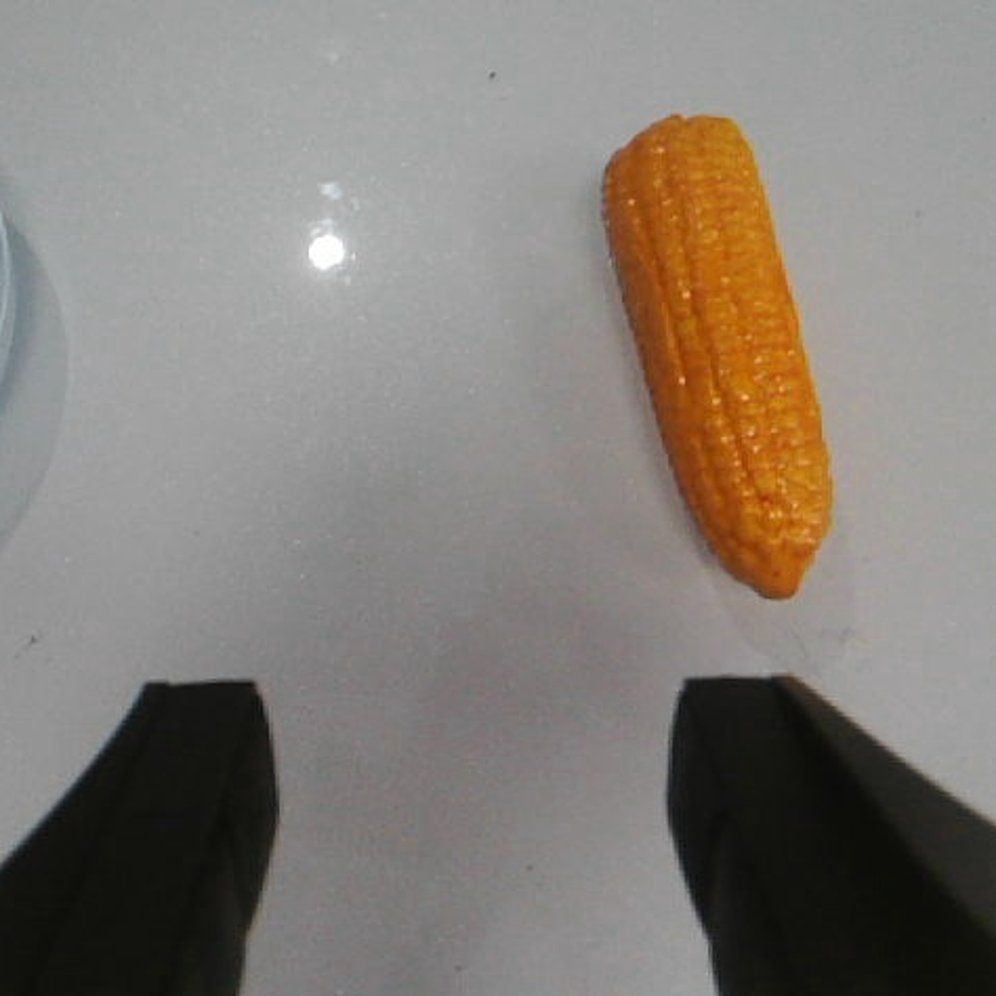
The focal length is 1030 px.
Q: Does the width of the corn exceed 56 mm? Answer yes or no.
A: No.
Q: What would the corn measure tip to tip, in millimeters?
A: 135
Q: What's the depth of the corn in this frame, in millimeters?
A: 270
